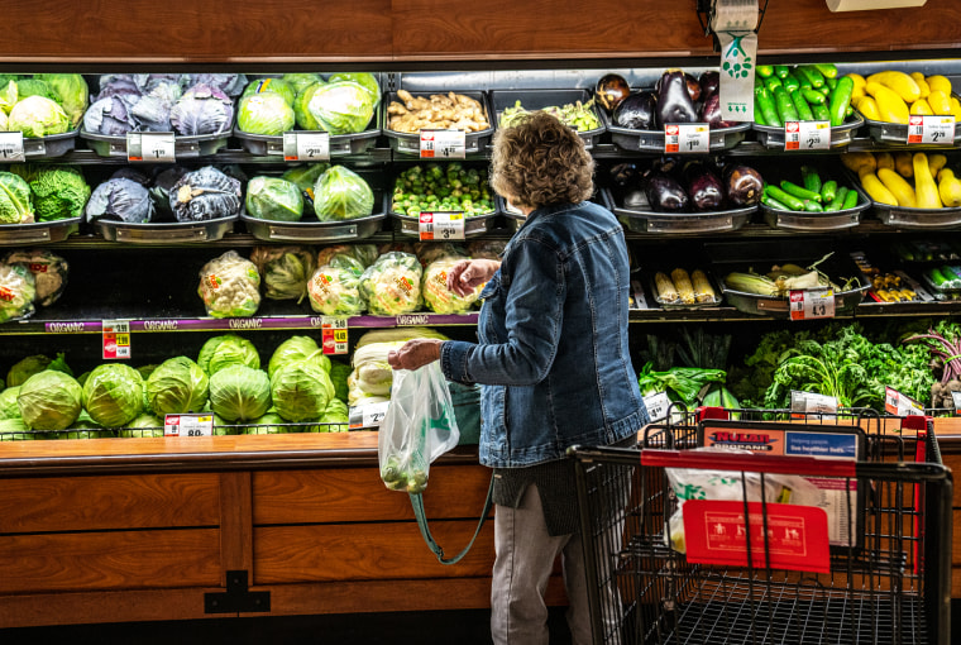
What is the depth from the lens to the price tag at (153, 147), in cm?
344.5
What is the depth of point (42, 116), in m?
3.508
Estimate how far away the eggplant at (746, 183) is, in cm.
370.7
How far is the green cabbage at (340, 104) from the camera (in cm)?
361.5
